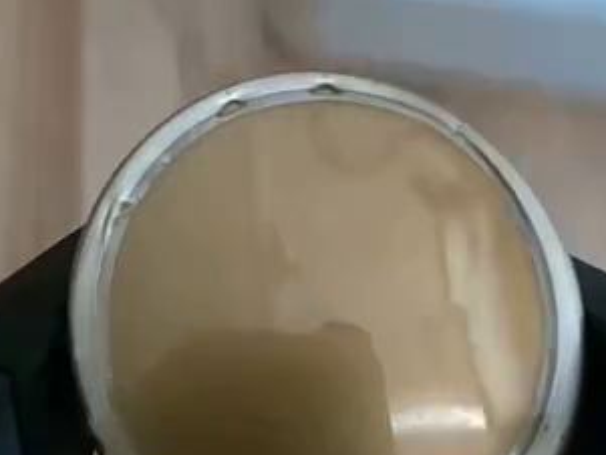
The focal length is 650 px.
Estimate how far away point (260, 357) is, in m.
0.070
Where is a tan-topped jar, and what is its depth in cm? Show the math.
Location: (327, 296)
Opposite edges: (71, 282), (576, 282)
Span in pixels = 576 - 71 = 505 px
Physical span: about 5.6 cm
Distance from the camera = focal length * physical span / span in pixels = 650 * 5.6 / 505 = 7.2 cm
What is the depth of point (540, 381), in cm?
6.9
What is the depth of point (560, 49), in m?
0.231
